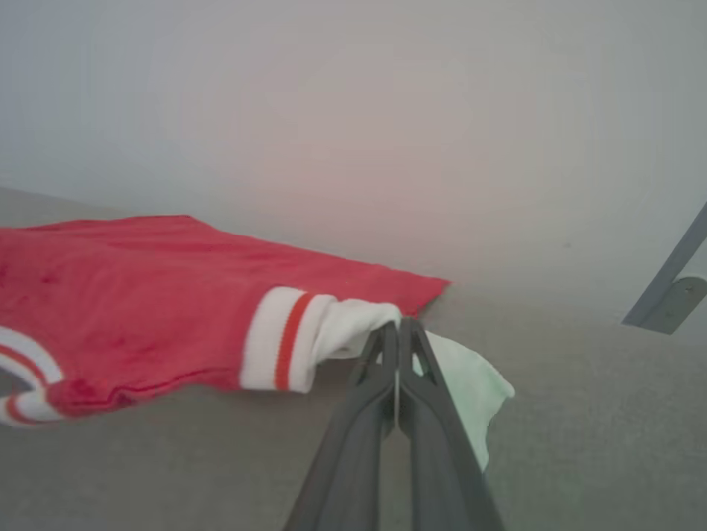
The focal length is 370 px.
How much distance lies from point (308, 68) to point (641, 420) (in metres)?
0.412

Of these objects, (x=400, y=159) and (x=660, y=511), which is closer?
(x=660, y=511)

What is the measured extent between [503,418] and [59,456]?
269mm

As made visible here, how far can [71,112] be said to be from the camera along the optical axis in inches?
20.18

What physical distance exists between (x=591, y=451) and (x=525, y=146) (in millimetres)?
283

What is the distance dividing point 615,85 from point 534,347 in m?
0.246

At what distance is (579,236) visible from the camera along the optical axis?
410 millimetres

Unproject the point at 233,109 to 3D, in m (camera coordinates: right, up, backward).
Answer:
(-0.137, 0.180, -0.437)

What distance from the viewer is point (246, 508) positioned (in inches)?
7.86

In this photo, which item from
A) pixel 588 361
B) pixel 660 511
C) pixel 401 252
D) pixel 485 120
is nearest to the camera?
pixel 660 511

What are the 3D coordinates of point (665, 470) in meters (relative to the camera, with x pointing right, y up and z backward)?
(0.186, -0.123, -0.197)

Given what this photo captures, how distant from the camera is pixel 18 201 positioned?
0.456 m

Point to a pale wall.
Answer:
[363, 94]

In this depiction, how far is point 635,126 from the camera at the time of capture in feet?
1.038

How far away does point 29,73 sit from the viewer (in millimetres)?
488

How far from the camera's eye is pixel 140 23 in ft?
1.307

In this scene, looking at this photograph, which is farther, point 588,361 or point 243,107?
point 243,107

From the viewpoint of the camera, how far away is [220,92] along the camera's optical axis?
0.427m
